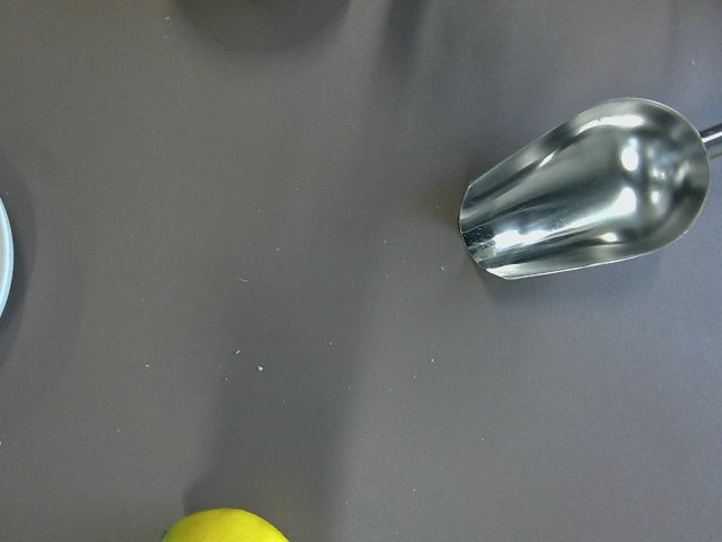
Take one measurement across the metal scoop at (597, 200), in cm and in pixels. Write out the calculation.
Actual size: about 9.3 cm
Opposite edges: (576, 116), (612, 261)
Size in the image = sqrt((612 - 576)^2 + (261 - 116)^2) = 149 px
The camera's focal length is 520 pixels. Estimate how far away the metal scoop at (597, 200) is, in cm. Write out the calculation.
Depth = focal length * actual size / size in the image = 520 * 9.3 / 149 = 32.5 cm
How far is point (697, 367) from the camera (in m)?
0.34
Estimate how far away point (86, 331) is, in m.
0.37
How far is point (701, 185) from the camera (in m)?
0.31
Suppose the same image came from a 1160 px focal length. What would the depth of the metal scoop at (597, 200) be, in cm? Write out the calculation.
Depth = focal length * actual size / size in the image = 1160 * 9.3 / 149 = 72.4 cm
